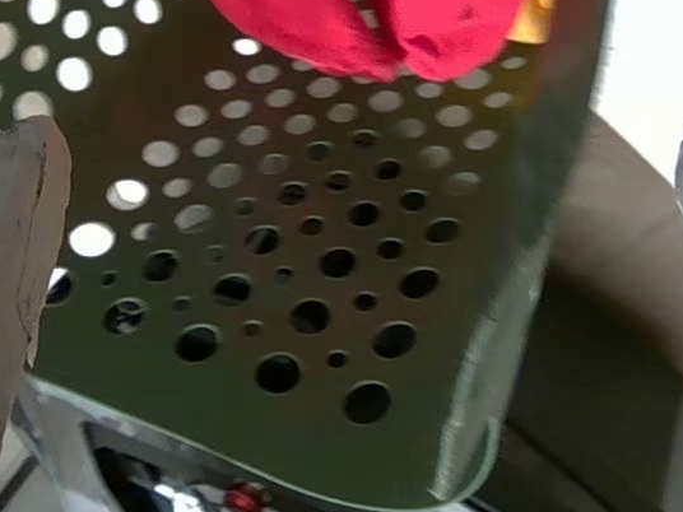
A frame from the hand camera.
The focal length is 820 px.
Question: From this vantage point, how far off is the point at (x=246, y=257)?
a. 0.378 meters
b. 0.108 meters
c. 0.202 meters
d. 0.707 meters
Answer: a

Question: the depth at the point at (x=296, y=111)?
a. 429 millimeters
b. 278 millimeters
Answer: a

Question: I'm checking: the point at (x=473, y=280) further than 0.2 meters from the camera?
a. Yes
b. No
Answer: a

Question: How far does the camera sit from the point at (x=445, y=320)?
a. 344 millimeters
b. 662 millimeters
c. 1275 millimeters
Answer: a

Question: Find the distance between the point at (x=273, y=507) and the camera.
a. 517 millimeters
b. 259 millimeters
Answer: a

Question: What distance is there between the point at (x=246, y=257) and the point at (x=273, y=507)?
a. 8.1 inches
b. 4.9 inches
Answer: a

